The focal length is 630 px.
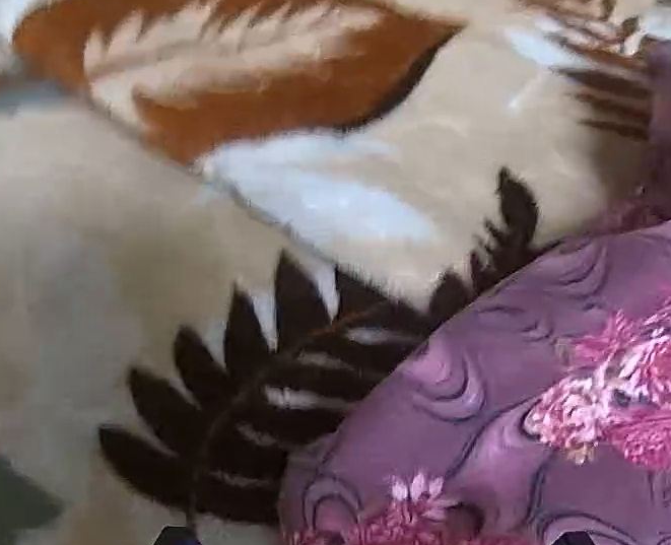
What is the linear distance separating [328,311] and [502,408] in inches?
2.23

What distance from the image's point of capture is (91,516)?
0.130 m

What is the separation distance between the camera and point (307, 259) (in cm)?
17.4

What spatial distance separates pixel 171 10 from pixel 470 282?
143 mm

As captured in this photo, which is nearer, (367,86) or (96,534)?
(96,534)

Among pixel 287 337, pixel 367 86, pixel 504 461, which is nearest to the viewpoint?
pixel 504 461

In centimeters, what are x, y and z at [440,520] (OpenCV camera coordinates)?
(2.1, 5.0, 12.0)

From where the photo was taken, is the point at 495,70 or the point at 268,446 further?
the point at 495,70

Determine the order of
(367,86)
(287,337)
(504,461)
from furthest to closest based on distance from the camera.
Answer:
(367,86), (287,337), (504,461)

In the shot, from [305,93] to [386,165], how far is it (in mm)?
37

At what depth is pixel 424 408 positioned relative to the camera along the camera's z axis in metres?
0.128

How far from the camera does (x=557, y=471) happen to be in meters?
0.124

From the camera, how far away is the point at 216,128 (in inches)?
7.40

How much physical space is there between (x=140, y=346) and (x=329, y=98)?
0.332 ft

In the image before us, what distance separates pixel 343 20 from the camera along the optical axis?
0.741 ft

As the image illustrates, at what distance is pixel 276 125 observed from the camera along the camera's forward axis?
7.58 inches

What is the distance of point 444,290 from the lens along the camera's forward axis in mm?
172

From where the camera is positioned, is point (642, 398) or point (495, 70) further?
point (495, 70)

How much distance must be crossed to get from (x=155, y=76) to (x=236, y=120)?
33 millimetres

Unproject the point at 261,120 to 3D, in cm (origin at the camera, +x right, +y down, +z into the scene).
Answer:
(-2.3, -4.8, 19.3)

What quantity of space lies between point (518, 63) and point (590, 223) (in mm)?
80

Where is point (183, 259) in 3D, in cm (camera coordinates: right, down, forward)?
(-4.2, -0.4, 16.9)

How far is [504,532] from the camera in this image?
0.118 m
